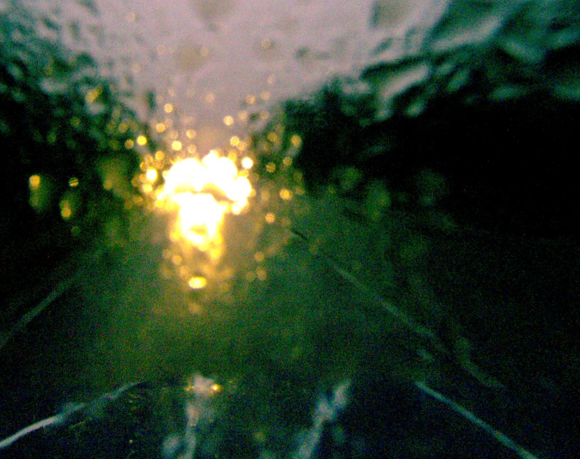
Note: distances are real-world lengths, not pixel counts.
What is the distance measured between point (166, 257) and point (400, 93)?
23100 millimetres

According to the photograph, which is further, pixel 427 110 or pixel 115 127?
pixel 115 127

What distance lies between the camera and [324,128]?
1471 inches

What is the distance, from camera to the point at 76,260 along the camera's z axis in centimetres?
738

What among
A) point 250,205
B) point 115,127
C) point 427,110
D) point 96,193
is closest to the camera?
point 250,205

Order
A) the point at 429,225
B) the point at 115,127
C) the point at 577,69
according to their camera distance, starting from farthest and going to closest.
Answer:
the point at 115,127 > the point at 577,69 > the point at 429,225

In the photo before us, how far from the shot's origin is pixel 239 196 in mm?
20937

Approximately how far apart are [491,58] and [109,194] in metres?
25.3

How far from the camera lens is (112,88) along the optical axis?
5613 centimetres

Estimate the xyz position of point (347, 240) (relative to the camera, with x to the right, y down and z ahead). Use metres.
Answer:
(1.15, 0.21, 9.45)

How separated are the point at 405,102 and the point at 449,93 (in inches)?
115

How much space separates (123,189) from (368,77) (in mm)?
23234

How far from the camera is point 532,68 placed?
1632 centimetres

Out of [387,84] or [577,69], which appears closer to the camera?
[577,69]

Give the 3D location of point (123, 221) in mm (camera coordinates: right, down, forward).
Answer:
(-5161, -186, 12465)

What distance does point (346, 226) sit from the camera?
37.4 feet

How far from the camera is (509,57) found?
18.2 metres

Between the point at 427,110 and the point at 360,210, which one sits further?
the point at 427,110

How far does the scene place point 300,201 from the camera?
60.8 ft

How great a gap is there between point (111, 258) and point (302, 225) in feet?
18.1

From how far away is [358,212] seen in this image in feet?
46.7

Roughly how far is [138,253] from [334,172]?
84.5 ft

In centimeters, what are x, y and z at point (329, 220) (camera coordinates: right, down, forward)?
(106, -29, 1259)
